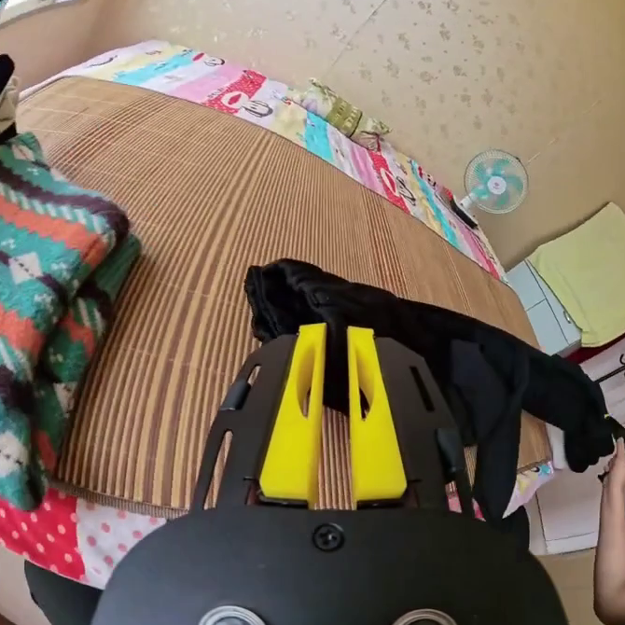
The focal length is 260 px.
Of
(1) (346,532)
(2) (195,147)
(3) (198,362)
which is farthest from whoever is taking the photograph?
(2) (195,147)

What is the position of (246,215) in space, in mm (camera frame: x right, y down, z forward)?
(-141, -206, 533)

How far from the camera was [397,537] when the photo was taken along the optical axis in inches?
1.63

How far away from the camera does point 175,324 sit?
34.3 centimetres

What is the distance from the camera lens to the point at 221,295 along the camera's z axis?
0.404 m

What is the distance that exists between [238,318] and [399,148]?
1.887m

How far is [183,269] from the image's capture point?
396 mm

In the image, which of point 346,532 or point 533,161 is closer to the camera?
point 346,532

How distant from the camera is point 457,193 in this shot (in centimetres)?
187.0

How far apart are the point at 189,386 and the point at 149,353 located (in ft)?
0.227

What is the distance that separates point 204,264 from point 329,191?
0.519 meters

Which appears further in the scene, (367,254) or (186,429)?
(367,254)

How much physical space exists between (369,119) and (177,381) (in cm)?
174.5

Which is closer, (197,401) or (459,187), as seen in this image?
(197,401)

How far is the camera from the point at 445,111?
1373 mm

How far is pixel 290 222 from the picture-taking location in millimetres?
591

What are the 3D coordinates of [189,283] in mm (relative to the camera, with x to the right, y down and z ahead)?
(-191, -47, 389)

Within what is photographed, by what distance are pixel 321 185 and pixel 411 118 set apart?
1.330 metres

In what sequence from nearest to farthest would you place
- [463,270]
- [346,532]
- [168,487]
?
[346,532] < [168,487] < [463,270]

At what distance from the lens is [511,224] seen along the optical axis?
2023 mm

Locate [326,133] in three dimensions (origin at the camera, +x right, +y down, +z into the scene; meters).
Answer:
(0.052, -0.906, 1.169)

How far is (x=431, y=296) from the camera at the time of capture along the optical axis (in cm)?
75.6

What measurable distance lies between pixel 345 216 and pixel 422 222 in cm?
53.3
